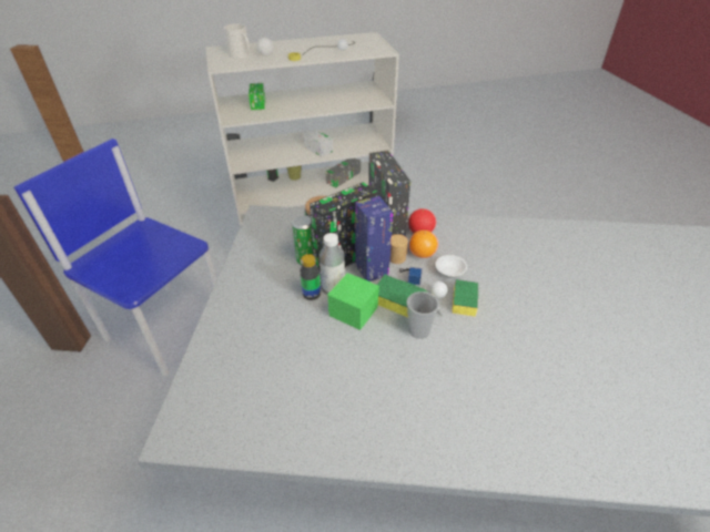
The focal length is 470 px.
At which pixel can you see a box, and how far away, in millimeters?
(391,187), 1170 millimeters

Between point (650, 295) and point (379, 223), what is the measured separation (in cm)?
70.3

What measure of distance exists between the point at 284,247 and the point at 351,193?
0.279m

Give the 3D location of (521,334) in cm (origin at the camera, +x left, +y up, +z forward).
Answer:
(-38.3, -15.7, 107.9)

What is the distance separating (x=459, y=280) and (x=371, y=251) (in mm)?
233

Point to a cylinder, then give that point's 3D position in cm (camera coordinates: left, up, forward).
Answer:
(398,249), at (-11.4, 4.2, 122.3)

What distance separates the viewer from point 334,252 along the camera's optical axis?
1.089 meters

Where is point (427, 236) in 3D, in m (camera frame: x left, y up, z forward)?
(-0.191, 0.077, 1.235)

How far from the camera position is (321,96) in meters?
2.136

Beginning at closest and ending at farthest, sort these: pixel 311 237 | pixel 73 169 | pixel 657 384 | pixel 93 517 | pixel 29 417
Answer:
pixel 657 384, pixel 311 237, pixel 93 517, pixel 73 169, pixel 29 417

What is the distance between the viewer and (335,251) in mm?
1090

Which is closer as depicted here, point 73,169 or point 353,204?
point 353,204

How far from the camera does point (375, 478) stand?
0.836 m

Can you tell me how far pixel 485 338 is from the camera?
1.070 m

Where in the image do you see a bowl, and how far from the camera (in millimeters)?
[450,266], 1245 millimeters

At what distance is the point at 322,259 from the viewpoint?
3.615 feet

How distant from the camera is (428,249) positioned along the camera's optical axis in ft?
4.040

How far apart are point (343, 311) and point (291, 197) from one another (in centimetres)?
133.4

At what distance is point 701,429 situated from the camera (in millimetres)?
903
